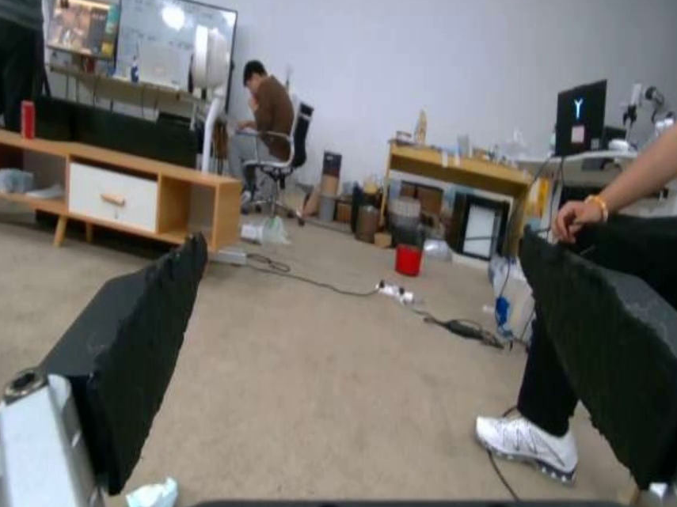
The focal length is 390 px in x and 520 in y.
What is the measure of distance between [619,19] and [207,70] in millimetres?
4352

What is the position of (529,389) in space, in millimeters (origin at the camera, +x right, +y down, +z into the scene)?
(535, 287, 1084)

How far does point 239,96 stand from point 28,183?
291.9 cm

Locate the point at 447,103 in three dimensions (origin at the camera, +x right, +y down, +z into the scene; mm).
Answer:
(1232, -1275, 4341)

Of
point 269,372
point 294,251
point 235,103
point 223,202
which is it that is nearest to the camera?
point 269,372

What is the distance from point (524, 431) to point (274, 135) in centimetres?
289.9

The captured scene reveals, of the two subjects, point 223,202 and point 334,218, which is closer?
point 223,202

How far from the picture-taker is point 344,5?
14.204 feet

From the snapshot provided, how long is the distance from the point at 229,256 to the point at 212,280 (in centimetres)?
31.0

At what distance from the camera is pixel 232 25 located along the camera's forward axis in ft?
14.519

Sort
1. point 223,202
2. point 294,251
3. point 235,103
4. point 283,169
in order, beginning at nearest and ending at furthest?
1. point 223,202
2. point 294,251
3. point 283,169
4. point 235,103

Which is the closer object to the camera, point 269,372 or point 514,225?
point 269,372

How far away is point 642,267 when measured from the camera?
3.030 ft

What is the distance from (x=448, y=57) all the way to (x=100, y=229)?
368.2 cm

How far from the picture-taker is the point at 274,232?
2.848 m

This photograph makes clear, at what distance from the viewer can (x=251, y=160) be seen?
350.9 cm

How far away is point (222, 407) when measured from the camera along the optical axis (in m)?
1.059

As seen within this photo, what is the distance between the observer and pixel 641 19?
4.103 metres

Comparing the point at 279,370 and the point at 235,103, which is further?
the point at 235,103

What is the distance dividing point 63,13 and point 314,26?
2.420 metres

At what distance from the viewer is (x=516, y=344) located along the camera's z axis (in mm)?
1948

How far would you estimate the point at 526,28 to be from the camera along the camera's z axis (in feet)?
13.761

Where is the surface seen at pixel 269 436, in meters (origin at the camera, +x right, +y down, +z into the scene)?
(-0.179, 0.356, 0.996)
